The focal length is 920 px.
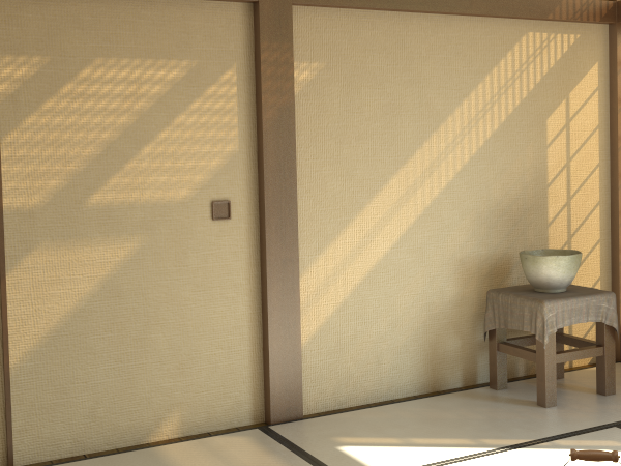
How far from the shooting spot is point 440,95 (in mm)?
5339

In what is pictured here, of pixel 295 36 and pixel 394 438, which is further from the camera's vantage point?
pixel 295 36

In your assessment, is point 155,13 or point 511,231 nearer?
point 155,13

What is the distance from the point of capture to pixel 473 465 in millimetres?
4173

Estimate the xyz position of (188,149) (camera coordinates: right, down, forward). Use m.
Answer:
(-0.62, -0.43, 4.71)

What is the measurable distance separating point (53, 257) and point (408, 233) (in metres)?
1.98

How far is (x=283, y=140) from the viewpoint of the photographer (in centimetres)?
484

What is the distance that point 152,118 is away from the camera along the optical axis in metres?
4.62

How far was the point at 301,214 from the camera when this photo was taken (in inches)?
197

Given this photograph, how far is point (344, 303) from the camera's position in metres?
5.16

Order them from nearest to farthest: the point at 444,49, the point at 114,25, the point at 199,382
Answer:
the point at 114,25 → the point at 199,382 → the point at 444,49

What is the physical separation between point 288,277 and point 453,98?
1.49 metres

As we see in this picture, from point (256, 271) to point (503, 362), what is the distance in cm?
161

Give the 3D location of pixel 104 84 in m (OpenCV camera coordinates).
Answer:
(-1.00, -0.72, 4.51)

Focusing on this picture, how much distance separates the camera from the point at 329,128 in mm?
5040

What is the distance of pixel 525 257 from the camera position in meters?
5.19

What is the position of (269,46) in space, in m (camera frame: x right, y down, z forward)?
(-0.21, -0.98, 4.78)

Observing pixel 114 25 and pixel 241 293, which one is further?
pixel 241 293

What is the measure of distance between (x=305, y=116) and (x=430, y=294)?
4.29 feet

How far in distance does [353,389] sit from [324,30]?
79.2 inches

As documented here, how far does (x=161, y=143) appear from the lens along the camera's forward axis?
4.65m

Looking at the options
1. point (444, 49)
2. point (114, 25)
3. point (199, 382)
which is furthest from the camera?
point (444, 49)

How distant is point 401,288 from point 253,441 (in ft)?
4.15
